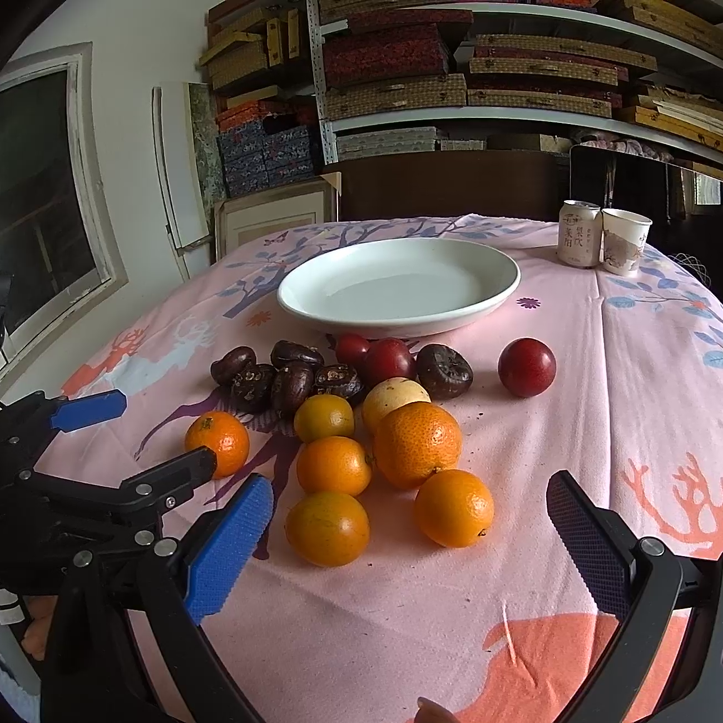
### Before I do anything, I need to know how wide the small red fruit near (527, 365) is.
4 cm

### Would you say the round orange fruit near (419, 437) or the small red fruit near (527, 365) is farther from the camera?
the small red fruit

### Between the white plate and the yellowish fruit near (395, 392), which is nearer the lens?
the yellowish fruit

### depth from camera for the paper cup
35 cm

